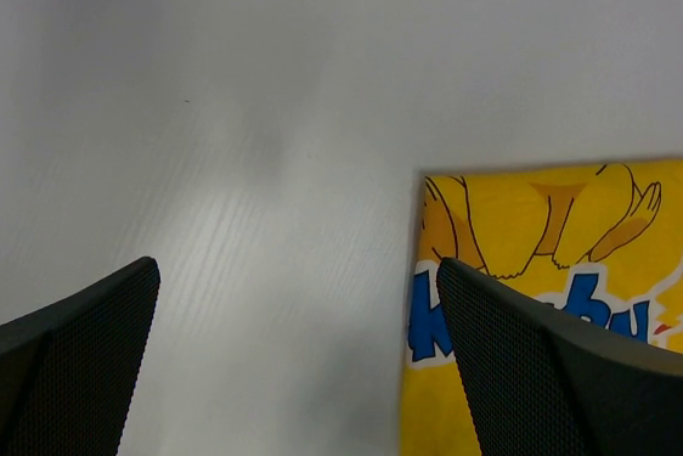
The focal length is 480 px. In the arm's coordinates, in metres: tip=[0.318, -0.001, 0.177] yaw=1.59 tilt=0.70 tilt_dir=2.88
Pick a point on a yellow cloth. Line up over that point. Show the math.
Yellow cloth: at (591, 240)
Where the gripper would land: (240, 186)
Offset right in the picture: about 0.271 m
Offset up in the picture: about -0.051 m
Picture right, in the arm's axes = (cos(yaw), sin(yaw)) = (cos(1.59), sin(1.59)) = (-0.019, 1.000)
Picture up, in the arm's axes = (-sin(yaw), cos(yaw)) = (-1.000, -0.019)
Move = offset right * picture right + offset up * picture up = 0.271 * (-0.019, 1.000) + (-0.051) * (-1.000, -0.019) = (0.046, 0.272) m
Goal = tip + move = (0.318, -0.001) + (0.046, 0.272) = (0.364, 0.271) m
Length of the move = sqrt(0.046^2 + 0.272^2) = 0.276 m
Already lined up (within 0.02 m)? 0.276 >= 0.02, so no
